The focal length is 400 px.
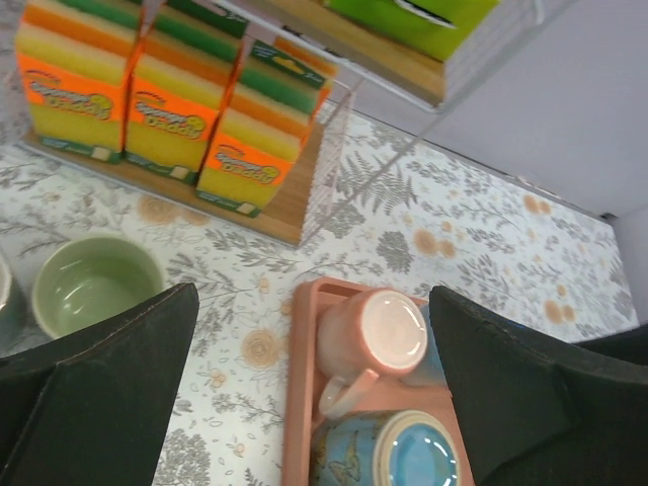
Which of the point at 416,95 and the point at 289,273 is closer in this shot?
the point at 416,95

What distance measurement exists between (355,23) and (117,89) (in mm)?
190

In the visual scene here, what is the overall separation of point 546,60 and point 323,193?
34.8cm

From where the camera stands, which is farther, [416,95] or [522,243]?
[522,243]

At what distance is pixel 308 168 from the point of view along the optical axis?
0.506 m

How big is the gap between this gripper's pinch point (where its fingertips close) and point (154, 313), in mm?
58

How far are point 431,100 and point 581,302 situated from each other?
596mm

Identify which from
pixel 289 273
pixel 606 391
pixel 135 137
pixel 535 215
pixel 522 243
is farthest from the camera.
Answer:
pixel 535 215

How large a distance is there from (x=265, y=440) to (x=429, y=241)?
1.136 feet

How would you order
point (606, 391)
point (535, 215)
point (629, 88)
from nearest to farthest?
point (606, 391), point (629, 88), point (535, 215)

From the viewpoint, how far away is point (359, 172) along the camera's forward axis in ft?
1.840

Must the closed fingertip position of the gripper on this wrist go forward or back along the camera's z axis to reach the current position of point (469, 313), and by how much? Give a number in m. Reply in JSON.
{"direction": "back", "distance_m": 0.037}

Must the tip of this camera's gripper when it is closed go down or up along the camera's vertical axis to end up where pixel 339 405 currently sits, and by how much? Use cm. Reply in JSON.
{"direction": "down", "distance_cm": 12.5}

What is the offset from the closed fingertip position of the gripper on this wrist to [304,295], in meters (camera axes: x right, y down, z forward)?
(-0.011, 0.034, 0.275)

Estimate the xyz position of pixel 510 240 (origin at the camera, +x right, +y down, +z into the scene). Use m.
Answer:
(0.324, -0.010, 0.657)

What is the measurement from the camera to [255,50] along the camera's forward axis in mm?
331

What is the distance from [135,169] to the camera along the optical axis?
0.404 meters

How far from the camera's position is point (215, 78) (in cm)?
32.9

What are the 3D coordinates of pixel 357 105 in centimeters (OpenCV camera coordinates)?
(6.4, -21.6, 60.7)

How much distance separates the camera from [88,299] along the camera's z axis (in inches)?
13.73

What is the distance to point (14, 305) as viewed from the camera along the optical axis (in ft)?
0.848

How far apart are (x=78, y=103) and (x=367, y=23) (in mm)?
238

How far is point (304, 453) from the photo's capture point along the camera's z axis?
0.353 m

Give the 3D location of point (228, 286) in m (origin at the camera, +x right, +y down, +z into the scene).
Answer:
(-0.092, 0.041, 0.417)

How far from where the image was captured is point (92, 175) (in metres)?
0.397

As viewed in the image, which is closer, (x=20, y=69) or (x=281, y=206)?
(x=20, y=69)

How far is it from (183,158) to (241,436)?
27.1 centimetres
